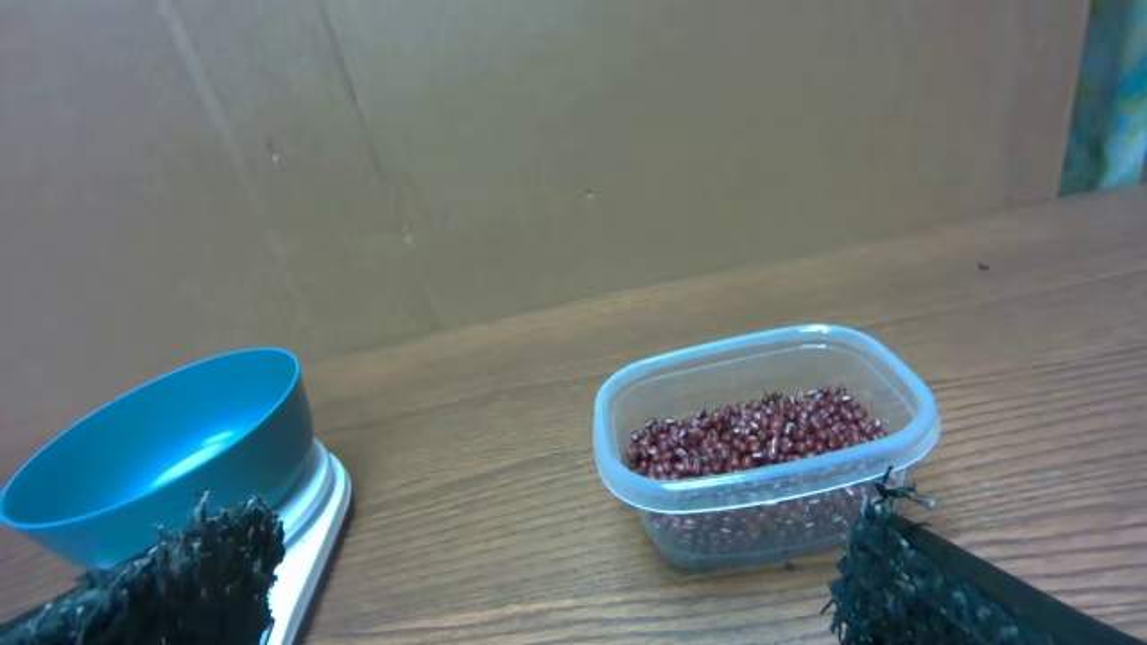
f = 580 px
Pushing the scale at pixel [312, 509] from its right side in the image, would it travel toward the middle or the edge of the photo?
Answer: the edge
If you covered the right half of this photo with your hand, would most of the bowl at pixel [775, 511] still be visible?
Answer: no
